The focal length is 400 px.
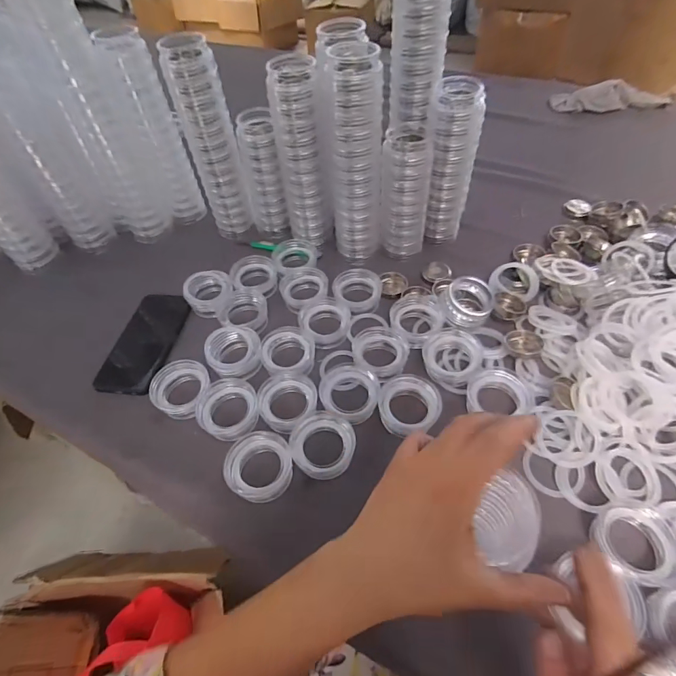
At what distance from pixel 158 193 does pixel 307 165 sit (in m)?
0.280

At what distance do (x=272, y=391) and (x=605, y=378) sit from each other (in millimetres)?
374

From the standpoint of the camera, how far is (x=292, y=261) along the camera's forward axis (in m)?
0.637

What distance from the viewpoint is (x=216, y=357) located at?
51.6 cm

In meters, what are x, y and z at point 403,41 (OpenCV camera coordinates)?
(0.082, -0.372, 0.502)

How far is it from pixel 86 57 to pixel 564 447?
745mm

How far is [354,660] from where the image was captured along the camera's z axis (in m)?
0.444

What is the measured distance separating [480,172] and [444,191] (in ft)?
0.706

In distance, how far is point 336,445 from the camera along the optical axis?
0.445 m

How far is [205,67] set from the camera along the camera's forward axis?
51.5 cm

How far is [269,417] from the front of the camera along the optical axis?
460 millimetres

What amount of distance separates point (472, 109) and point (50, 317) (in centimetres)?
74.7

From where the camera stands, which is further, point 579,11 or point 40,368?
point 579,11

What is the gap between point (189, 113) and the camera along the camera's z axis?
0.547 metres

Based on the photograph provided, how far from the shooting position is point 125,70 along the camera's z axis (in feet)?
1.819

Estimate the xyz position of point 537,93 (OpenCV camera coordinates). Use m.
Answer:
(0.471, -0.578, 0.946)

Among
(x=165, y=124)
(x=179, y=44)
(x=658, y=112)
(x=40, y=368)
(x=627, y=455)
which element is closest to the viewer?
(x=627, y=455)

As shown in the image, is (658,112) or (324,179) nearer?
(324,179)

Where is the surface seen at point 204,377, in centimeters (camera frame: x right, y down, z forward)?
(-16.2, 4.7, 48.7)

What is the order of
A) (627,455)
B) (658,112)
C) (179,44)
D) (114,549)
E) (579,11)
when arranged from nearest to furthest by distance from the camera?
1. (627,455)
2. (179,44)
3. (658,112)
4. (114,549)
5. (579,11)

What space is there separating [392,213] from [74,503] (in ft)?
3.919

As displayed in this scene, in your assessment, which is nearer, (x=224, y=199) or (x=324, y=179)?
(x=324, y=179)

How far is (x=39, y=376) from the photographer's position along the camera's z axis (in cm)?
69.7
